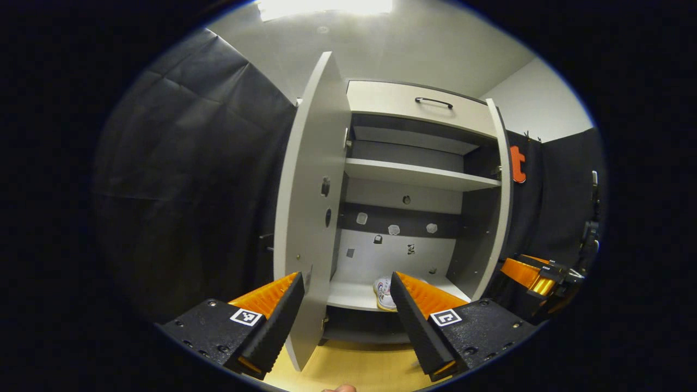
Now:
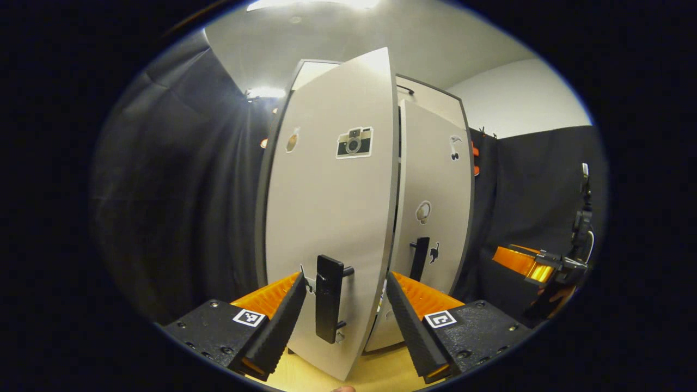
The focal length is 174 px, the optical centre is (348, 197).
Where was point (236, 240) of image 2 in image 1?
hidden
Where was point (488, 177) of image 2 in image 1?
[534, 184]
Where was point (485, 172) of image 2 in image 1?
[531, 178]
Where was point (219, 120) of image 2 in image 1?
[277, 131]
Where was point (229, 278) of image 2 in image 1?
hidden
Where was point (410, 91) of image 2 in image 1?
[448, 105]
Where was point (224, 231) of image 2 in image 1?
hidden
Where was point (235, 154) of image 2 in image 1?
hidden
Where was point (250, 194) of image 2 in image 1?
hidden
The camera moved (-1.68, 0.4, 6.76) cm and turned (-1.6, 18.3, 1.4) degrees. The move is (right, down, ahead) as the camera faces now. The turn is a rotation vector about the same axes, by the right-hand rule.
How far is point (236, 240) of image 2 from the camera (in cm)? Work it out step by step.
Same point in image 1: hidden, so can't triangulate
Depth ≈ 78.0 cm
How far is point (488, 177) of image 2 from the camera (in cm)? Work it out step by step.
Same point in image 1: (534, 184)
Lens distortion: too large to triangulate
Depth ≈ 104.5 cm
